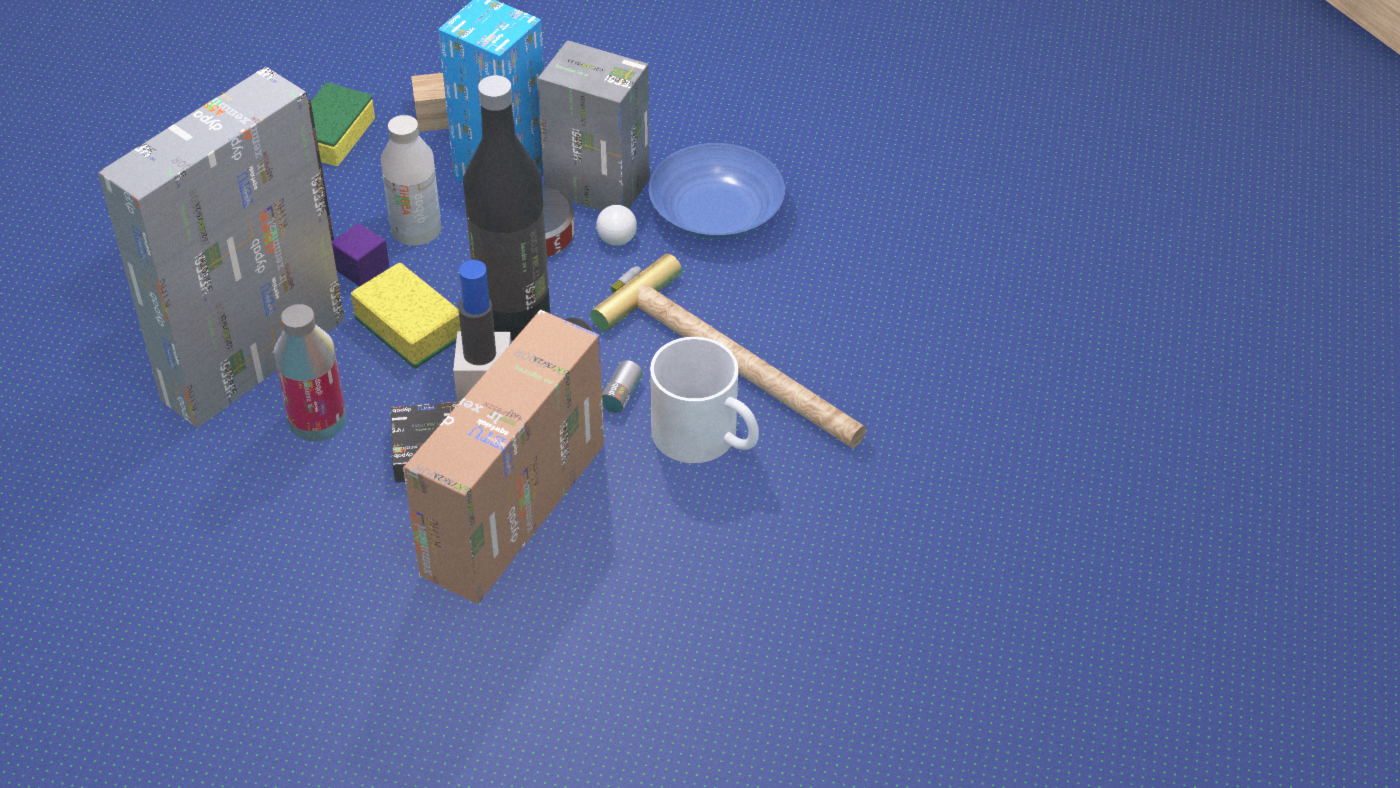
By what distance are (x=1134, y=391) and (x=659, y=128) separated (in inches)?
24.49

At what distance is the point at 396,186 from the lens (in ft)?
7.047

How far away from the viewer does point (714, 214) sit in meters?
2.239

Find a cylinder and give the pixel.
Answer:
(474, 287)

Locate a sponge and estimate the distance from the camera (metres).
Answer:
(340, 120), 2.289 metres

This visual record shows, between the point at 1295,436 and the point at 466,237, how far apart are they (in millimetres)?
878

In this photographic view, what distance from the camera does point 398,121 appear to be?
2122 millimetres

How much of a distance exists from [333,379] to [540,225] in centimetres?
25.0

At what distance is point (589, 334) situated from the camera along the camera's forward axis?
1.906 m

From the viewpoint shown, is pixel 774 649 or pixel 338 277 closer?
pixel 774 649

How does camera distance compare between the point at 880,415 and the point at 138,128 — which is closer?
the point at 880,415

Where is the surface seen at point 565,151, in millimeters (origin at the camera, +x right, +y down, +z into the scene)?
(-143, -257, 2203)

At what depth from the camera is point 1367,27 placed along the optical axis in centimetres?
243.8

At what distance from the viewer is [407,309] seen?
2.090 m

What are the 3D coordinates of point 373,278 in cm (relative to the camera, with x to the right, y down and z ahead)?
(-33.3, -11.8, 212.0)

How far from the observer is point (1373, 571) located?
192.8 centimetres

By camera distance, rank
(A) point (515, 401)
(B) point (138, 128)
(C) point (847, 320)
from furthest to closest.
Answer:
(B) point (138, 128)
(C) point (847, 320)
(A) point (515, 401)

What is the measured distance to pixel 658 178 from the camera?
2.240 m

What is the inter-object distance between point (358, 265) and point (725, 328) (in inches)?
15.11
